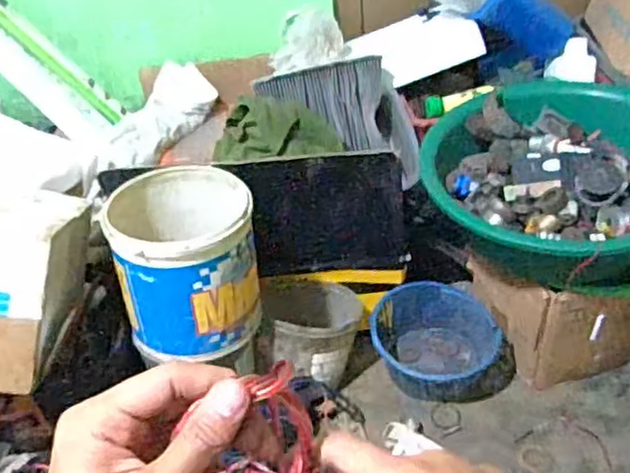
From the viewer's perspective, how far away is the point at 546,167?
863 mm

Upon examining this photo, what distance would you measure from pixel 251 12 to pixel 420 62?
1.031ft

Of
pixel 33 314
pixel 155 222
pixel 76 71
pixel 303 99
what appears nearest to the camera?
pixel 33 314

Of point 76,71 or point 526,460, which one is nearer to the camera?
point 526,460

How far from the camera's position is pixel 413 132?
1005 mm

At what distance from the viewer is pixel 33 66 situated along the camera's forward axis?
1.03 meters

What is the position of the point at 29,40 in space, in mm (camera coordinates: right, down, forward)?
(-444, -305, 1033)

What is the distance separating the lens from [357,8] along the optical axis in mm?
1159

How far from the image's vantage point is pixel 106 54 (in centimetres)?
114.8

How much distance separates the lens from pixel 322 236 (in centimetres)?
98.3

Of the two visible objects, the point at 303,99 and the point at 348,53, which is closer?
the point at 303,99

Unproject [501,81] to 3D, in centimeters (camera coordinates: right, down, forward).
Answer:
(31.5, -26.2, 112.3)

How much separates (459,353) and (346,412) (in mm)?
205

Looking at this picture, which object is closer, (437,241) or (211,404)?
(211,404)

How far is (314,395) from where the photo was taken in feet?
3.00

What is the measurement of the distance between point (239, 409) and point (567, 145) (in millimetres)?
734

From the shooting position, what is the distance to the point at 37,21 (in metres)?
1.07

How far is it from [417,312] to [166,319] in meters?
0.40

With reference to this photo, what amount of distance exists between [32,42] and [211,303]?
550mm

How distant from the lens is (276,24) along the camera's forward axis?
115.4 cm

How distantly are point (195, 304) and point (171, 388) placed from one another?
1.672 feet

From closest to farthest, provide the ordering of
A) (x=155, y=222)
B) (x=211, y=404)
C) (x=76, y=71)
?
(x=211, y=404), (x=155, y=222), (x=76, y=71)

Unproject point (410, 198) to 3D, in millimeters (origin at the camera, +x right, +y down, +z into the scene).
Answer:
(152, -60, 1055)
